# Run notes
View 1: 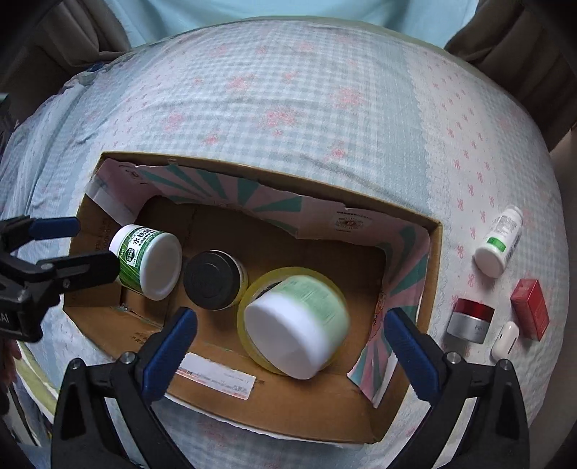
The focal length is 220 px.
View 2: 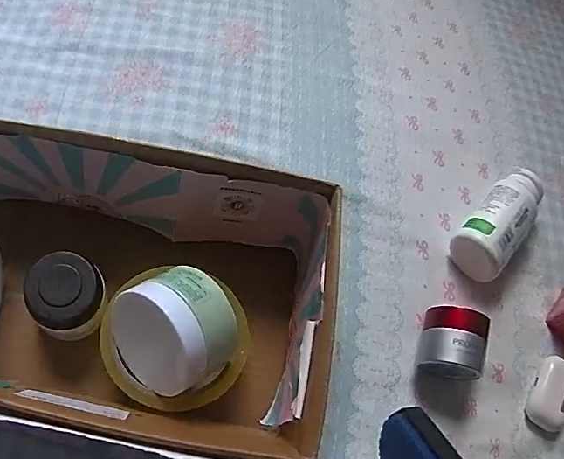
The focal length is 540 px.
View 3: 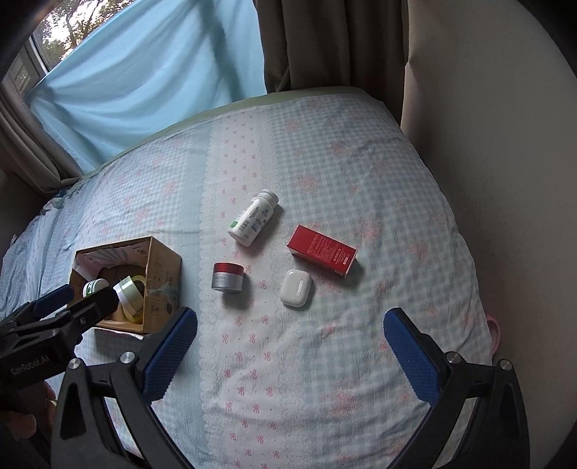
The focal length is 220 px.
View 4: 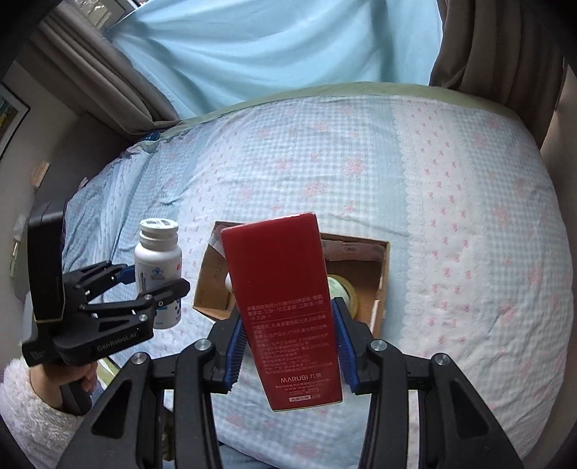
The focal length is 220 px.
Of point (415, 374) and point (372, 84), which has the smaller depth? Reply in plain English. The nearer one is point (415, 374).
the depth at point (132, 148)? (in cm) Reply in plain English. About 77.2 cm.
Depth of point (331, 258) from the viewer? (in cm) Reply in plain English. Depth: 38.5 cm.
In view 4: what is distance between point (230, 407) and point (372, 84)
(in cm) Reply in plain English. 92.2 cm or so.
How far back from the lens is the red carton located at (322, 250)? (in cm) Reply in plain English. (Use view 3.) About 32.8 cm from the camera.
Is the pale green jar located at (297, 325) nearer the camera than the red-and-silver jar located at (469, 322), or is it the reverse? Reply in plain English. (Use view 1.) That's the pale green jar.
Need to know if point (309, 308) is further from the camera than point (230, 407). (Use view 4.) no
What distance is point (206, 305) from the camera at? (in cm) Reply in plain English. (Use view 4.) 38.6 cm from the camera.
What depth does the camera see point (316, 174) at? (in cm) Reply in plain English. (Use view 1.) 23.1 cm or so.
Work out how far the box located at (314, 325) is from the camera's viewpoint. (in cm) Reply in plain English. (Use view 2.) Looks like 29.5 cm.
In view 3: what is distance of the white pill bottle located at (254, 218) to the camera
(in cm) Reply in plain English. Maybe 37.0 cm.
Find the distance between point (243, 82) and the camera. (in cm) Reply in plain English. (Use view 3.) Estimated at 72.2 cm.
